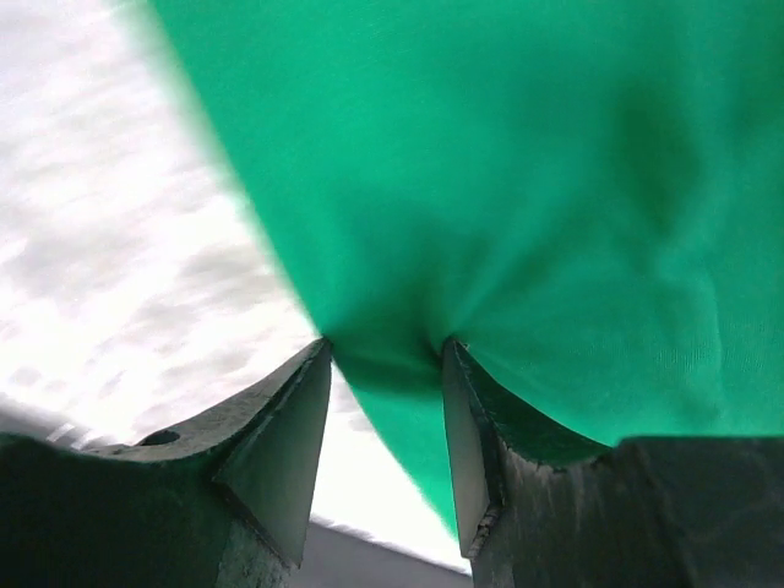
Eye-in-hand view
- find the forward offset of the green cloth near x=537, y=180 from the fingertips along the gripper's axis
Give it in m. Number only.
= 0.010
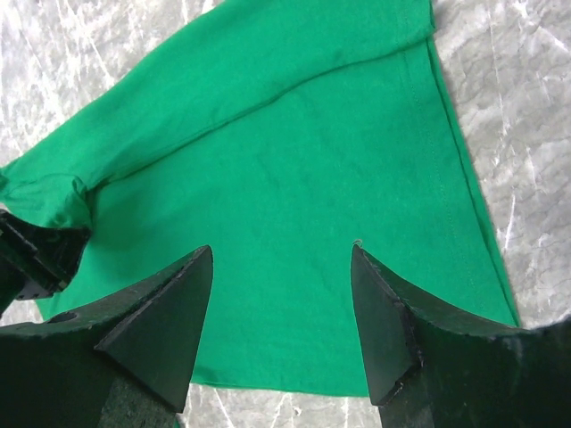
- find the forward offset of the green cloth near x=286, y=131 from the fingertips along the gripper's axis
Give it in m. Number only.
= 0.147
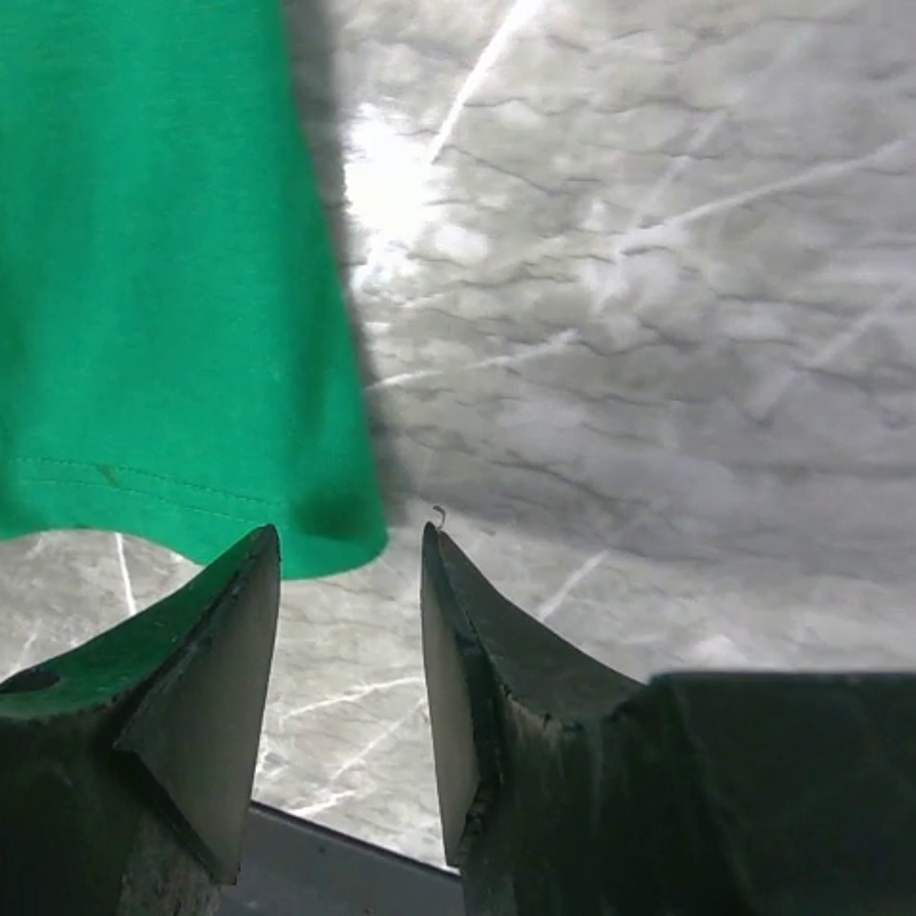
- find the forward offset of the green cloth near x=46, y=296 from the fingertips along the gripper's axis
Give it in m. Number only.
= 0.043
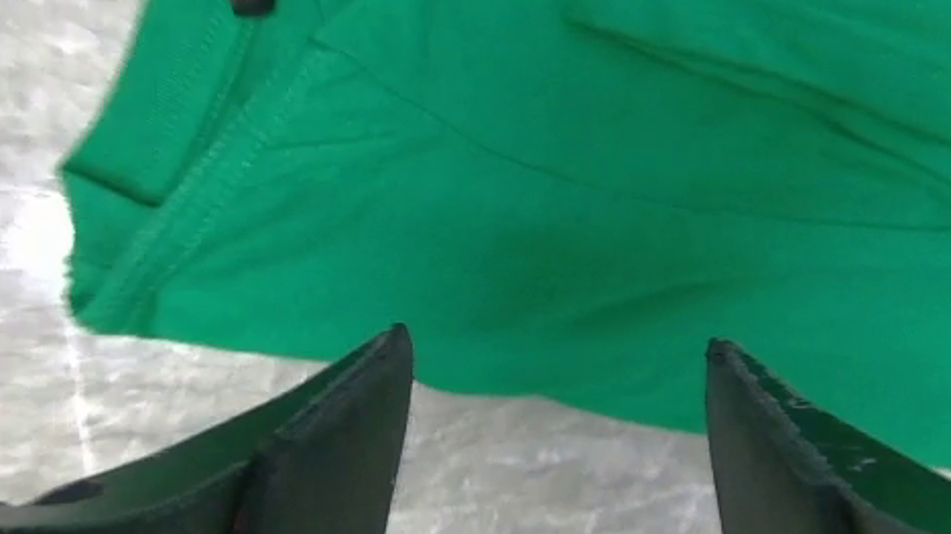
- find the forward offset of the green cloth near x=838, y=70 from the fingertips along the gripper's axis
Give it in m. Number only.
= 0.094
